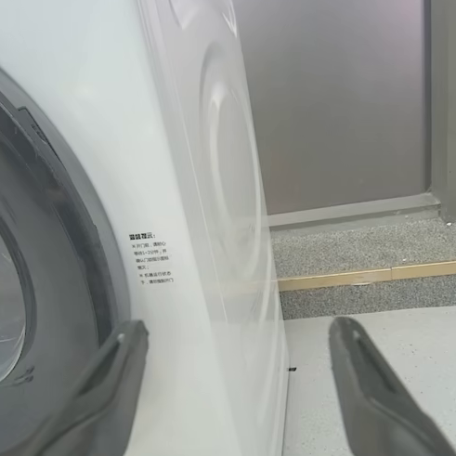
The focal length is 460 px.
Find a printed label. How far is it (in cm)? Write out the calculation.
Location: (149, 247)
Opposite edges: (148, 232), (154, 283)
Size in the image = sqrt((154 - 148)**2 + (283 - 232)**2) = 51 px
Physical size ~ 4.6 cm
Depth = focal length * physical size / size in the image = 460 * 4.6 / 51 = 41.5 cm
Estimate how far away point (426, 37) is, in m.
1.140
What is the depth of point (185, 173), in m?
0.382
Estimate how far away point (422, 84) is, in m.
1.192
